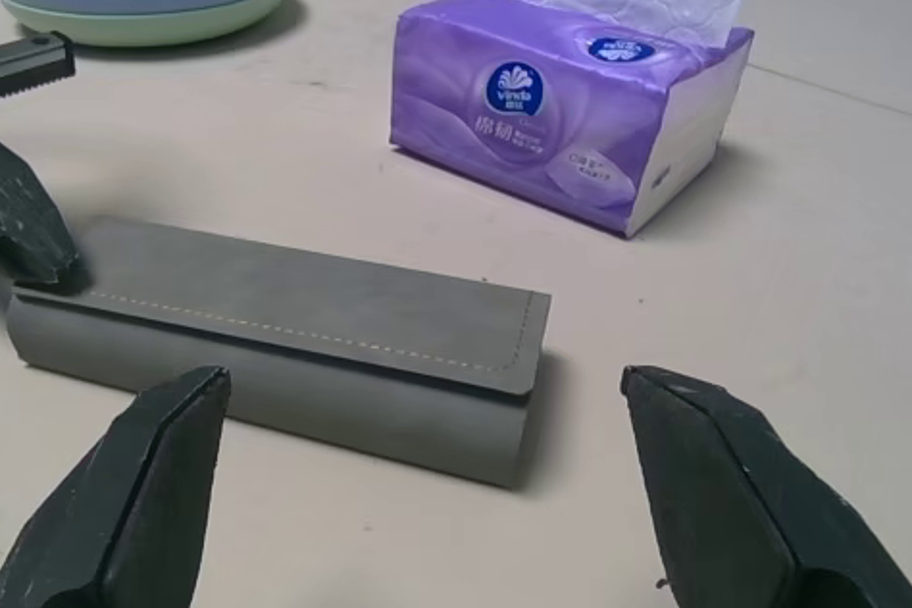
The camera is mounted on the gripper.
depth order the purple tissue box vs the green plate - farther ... the green plate
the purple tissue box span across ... 0.080 m
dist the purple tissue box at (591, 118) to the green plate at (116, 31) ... 0.285 m
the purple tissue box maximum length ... 0.144 m
